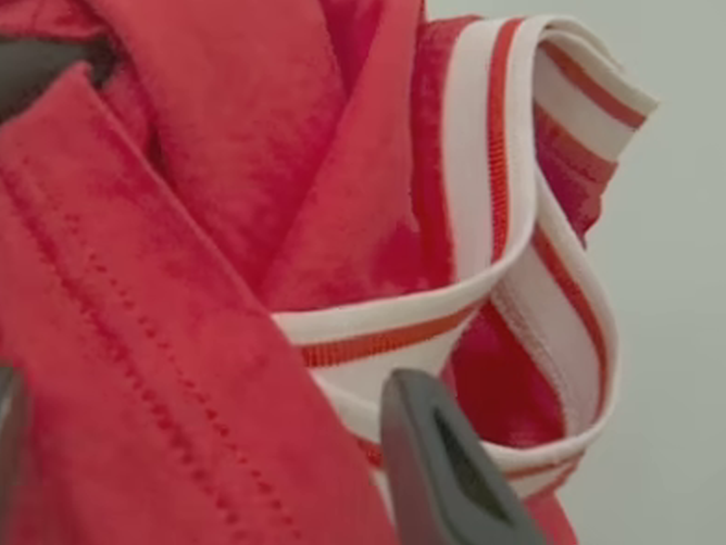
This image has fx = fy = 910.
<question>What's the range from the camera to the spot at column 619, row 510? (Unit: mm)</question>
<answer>618</answer>
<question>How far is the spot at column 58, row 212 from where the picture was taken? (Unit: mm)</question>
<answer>111</answer>
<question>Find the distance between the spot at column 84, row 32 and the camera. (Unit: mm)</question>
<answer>127</answer>
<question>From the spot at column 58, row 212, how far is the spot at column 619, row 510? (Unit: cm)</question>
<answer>57.0</answer>
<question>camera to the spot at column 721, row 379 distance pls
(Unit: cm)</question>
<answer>55.5</answer>
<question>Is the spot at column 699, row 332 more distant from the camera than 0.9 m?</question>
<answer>No</answer>
